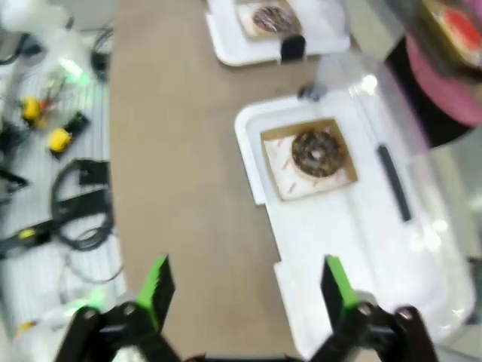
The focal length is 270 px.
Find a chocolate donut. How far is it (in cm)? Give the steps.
Pixel: (317, 154)
Edge pixels: (291, 154), (343, 154)
Apparent size = 343 - 291 = 52 px
Actual size ~ 9.1 cm
Depth = focal length * actual size / apparent size = 270 * 9.1 / 52 = 47.2 cm
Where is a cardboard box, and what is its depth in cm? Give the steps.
Pixel: (294, 185)
Edge pixels: (300, 124), (317, 192)
Apparent size = sqrt((317 - 300)**2 + (192 - 124)**2) = 70 px
Actual size ~ 12.5 cm
Depth = focal length * actual size / apparent size = 270 * 12.5 / 70 = 48.2 cm
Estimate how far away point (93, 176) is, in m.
0.620
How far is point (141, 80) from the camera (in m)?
0.539
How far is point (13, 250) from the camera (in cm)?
57.3
